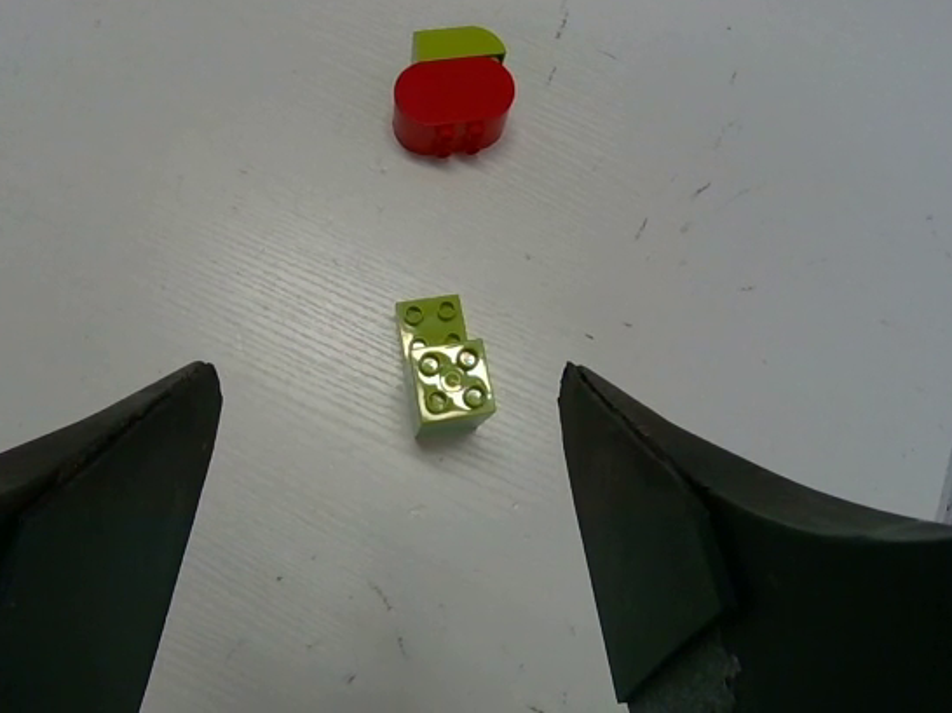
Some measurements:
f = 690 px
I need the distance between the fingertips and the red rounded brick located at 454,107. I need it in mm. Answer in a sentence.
The distance separating the red rounded brick located at 454,107 from the fingertips is 235 millimeters.
